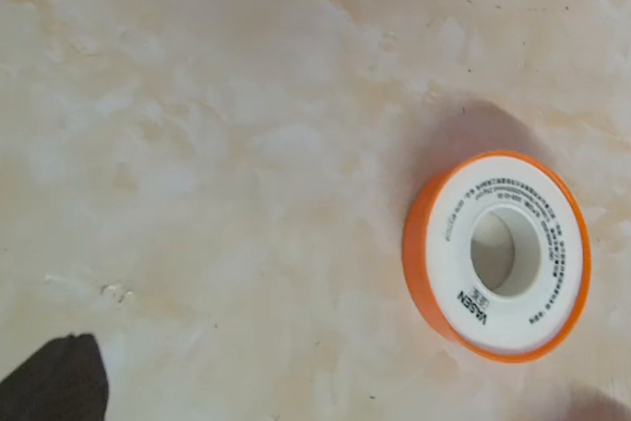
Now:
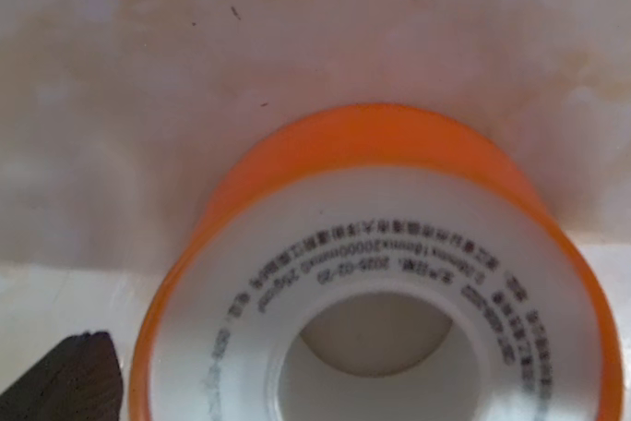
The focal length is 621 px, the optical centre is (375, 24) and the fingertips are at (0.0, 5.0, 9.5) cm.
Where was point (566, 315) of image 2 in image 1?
[573, 251]
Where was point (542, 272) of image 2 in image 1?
[569, 228]
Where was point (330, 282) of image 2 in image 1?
[504, 197]
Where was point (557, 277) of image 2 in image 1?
[574, 233]
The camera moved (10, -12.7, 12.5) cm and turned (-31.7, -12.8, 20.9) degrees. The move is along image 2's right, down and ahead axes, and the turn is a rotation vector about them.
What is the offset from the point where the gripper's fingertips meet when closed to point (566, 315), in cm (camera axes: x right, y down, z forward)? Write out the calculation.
Match in image 1: (573, 251)
Lens distortion: small
Without the rotation = (573, 251) rotated by (31.7, 12.8, -20.9) degrees = (748, -215)
Disparity in y = -215 - 315 = -530 px
Pixels from centre = -215 - 24 = -239 px
Depth = (focal length · move down - pixels from centre · move ahead) / disparity = (621 · (-12.7) - (-239) · 12.5) / (-530) = (-7886.7 - (-2987.5)) / (-530) = -4899.2 / (-530) = 9.2 cm
Right of the camera ≈ 2.9 cm
Down from the camera ≈ 4.1 cm
From the fingertips = (right, down, depth) - fingertips = (2.9, 4.1, 9.2) - (0.0, 5.0, 9.5) = (2.9, -0.9, -0.3) cm
Between the fingers? maybe
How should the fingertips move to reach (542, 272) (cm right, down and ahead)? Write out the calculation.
Match in image 1: (569, 228)
Lens distortion: small
Without the rotation = (569, 228) rotated by (31.7, 12.8, -20.9) degrees = (741, -238)
Disparity in y = -238 - 272 = -510 px
Pixels from centre = -238 - 24 = -262 px
Depth = (focal length · move down - pixels from centre · move ahead) / disparity = (621 · (-12.7) - (-262) · 12.5) / (-510) = (-7886.7 - (-3275)) / (-510) = -4611.7 / (-510) = 9.0 cm
Right of the camera ≈ 2.4 cm
Down from the camera ≈ 3.4 cm
From the fingertips = (right, down, depth) - fingertips = (2.4, 3.4, 9.0) - (0.0, 5.0, 9.5) = (2.4, -1.6, -0.5) cm
Between the fingers? maybe
